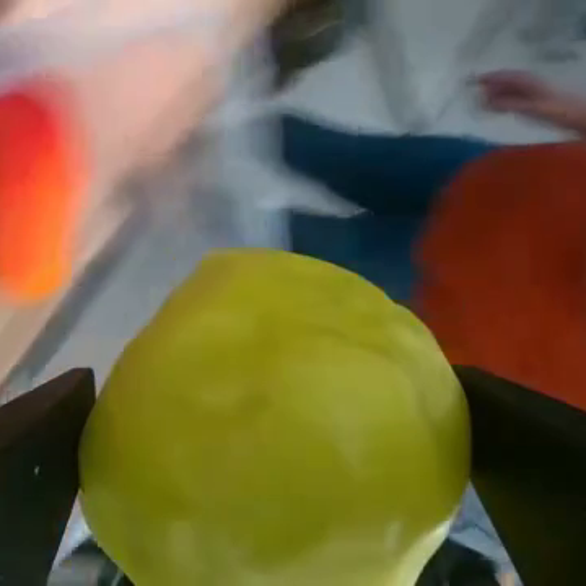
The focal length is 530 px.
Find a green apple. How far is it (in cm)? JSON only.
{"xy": [274, 414], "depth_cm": 7.8}
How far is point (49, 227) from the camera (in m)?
0.26
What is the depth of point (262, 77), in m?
0.39
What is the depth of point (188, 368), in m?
0.08
